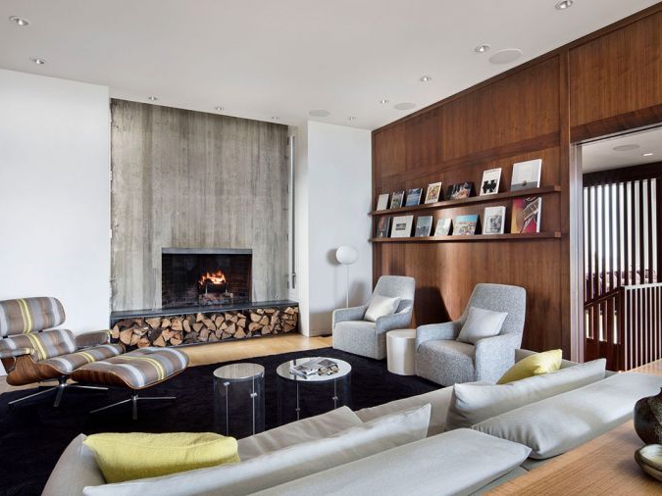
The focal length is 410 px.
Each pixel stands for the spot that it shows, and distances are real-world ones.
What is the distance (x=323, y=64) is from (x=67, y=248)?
324cm

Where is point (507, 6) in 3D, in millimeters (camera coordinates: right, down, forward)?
(1294, -1769, 2929)

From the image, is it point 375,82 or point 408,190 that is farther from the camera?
point 408,190

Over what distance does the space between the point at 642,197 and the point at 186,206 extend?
6800 mm

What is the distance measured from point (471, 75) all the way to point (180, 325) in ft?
14.6

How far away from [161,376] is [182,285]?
2.78m

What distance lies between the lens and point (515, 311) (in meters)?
3.54

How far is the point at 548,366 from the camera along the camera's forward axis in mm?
1750

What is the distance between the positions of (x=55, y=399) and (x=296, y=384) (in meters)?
2.09

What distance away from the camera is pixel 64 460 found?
1107 mm

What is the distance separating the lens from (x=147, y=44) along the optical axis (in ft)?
11.9

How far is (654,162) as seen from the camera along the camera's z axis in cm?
588

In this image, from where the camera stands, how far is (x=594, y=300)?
4648 millimetres

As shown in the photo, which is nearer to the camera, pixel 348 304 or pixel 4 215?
pixel 4 215

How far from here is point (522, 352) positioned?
8.14 feet

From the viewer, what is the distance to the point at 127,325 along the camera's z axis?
4898 millimetres

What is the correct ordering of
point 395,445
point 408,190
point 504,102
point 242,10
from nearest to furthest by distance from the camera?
point 395,445
point 242,10
point 504,102
point 408,190

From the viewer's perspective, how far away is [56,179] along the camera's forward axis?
433cm

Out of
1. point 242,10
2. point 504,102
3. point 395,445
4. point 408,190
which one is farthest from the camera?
point 408,190

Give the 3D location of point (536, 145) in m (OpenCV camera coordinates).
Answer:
(1.95, -0.97, 3.78)

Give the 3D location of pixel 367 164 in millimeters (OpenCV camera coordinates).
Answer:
(555, -1268, 6142)

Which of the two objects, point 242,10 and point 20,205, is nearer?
point 242,10

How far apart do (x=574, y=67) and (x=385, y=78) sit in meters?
1.75
